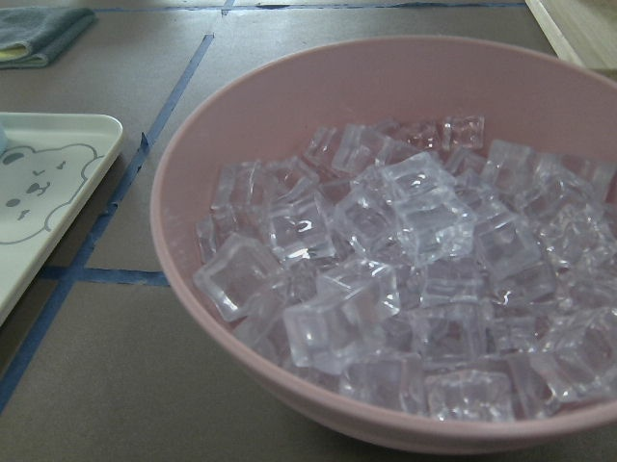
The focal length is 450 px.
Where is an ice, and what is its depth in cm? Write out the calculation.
Location: (243, 265)
Endpoints: (213, 301), (265, 246)
Size in the image = √((265 - 213)² + (301 - 246)²) = 76 px
True size ≈ 2.9 cm
Distance = focal length × true size / size in the image = 450 × 2.9 / 76 = 17.2 cm
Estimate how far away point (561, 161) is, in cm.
19.9
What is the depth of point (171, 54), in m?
0.46
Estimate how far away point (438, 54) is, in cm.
23.3
